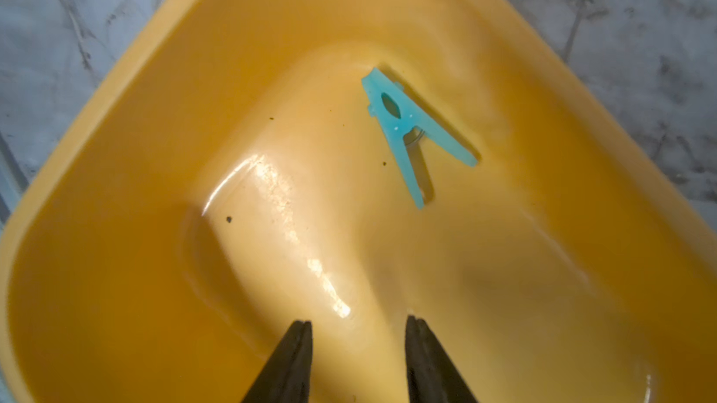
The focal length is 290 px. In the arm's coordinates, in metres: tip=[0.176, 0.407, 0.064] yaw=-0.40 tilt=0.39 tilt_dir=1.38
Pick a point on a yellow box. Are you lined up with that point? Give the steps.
Yellow box: pixel (129, 126)
Spot straight below the gripper: (369, 275)
Gap right in the image ≈ -0.062 m
Gap up in the image ≈ 0.063 m
Image right, in the arm's axes = (cos(yaw), sin(yaw)) = (cos(-0.40), sin(-0.40)) = (0.921, -0.389)
Image up, in the arm's axes = (-sin(yaw), cos(yaw)) = (0.389, 0.921)
Move = gap right × image right + gap up × image up = -0.062 × (0.921, -0.389) + 0.063 × (0.389, 0.921) = (-0.033, 0.082) m
New position = tip + move = (0.176, 0.407) + (-0.033, 0.082) = (0.143, 0.489) m
Length of the move = √((-0.033)² + 0.082²) = 0.088 m
Lined up (within 0.02 m)? 0.088 ≥ 0.02, so no
